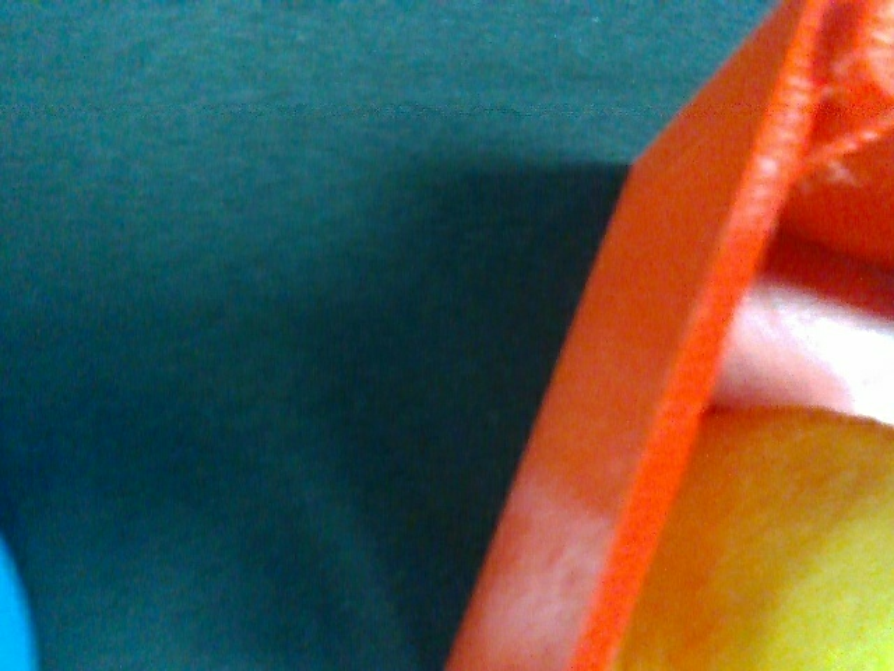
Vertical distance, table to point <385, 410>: 0 cm.
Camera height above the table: 15 cm.
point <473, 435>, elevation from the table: 0 cm.
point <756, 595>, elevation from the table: 6 cm.
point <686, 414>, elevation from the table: 8 cm.
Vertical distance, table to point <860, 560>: 6 cm.
